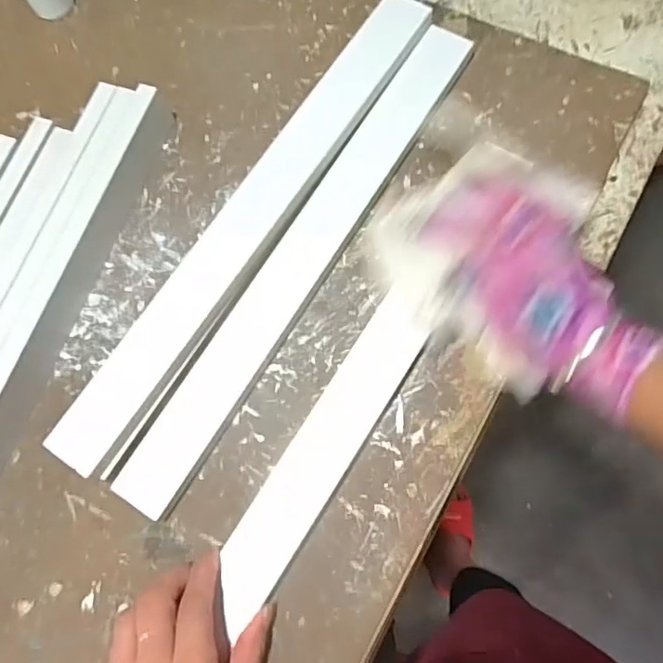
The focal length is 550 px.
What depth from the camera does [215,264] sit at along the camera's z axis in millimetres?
392

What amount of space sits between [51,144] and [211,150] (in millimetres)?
119

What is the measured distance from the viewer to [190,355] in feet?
1.272

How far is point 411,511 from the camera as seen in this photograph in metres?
0.369

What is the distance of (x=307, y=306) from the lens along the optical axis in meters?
0.413

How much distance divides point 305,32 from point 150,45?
139 mm

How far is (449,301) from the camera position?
370 mm

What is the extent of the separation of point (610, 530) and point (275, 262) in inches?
43.89

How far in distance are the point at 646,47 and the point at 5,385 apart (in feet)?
1.883

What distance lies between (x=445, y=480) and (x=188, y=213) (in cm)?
28.2

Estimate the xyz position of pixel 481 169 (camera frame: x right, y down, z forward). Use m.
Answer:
(0.106, -0.114, 0.389)

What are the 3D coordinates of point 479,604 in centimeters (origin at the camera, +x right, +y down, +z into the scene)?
(19.1, 35.1, 71.2)

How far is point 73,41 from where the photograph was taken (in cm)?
50.1

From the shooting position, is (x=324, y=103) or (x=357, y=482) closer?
(x=357, y=482)

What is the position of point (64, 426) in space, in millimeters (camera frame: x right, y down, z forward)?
(-179, 64, 370)

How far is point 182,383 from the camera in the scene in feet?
1.283

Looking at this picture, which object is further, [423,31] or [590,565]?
[590,565]

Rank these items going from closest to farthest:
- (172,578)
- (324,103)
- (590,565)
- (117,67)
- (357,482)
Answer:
(172,578), (357,482), (324,103), (117,67), (590,565)

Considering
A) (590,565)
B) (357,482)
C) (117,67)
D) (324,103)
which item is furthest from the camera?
(590,565)

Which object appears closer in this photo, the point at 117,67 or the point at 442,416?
the point at 442,416

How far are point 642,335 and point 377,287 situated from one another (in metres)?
0.176

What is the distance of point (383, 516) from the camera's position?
369mm

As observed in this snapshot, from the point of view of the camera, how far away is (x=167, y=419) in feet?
1.270
